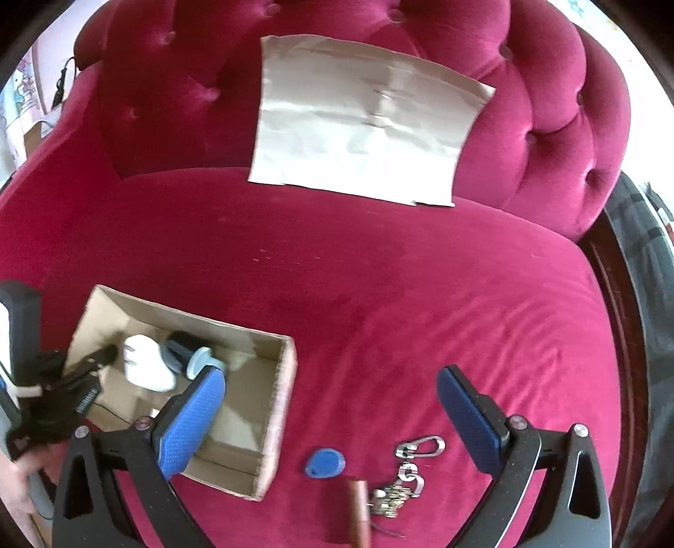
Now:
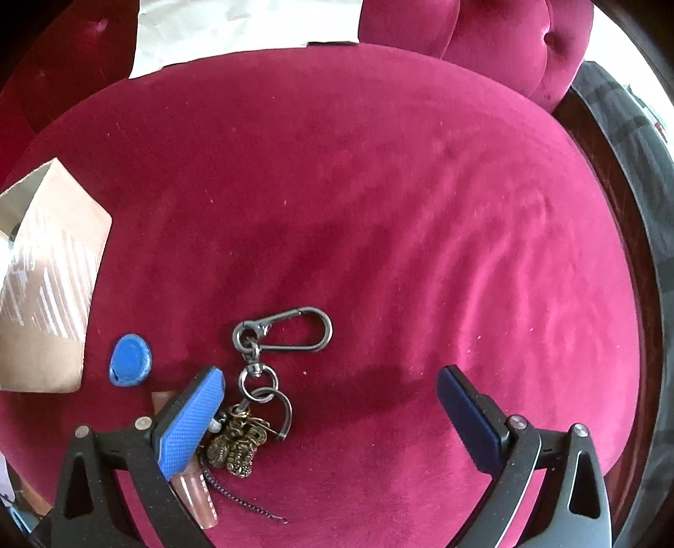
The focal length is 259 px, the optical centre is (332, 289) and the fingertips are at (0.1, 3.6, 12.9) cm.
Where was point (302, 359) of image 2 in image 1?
[429, 460]
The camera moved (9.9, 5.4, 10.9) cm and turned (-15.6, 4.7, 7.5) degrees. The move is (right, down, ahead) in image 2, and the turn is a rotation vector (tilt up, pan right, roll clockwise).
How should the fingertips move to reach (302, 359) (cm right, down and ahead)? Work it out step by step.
Same point in image 1: (429, 460)
Lens distortion: too large to triangulate
Depth ≈ 11.4 cm
Right of the camera = (x - centre x) * depth / focal length = (302 - 332) * 11.4 / 259 = -1.3 cm
Down from the camera = (y - centre y) * depth / focal length = (359 - 289) * 11.4 / 259 = 3.1 cm
Offset = (right, down, depth) - fingertips = (-1.3, 3.1, 11.4) - (0.1, 3.6, 12.9) = (-1.4, -0.5, -1.5) cm
Between the fingers? yes
